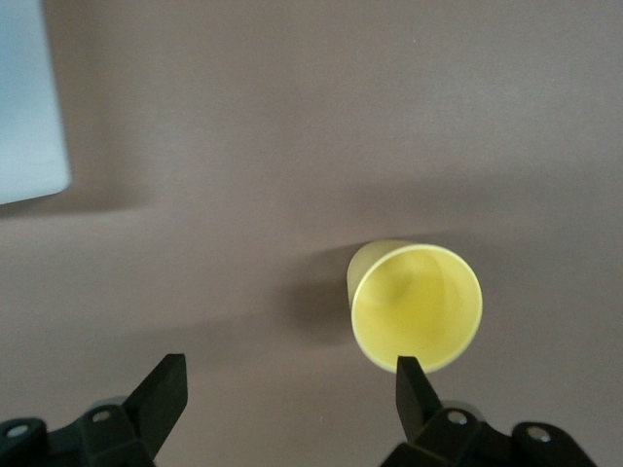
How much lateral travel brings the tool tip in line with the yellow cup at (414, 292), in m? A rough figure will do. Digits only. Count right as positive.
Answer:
0.08
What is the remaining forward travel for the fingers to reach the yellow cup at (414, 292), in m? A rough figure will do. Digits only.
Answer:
0.12
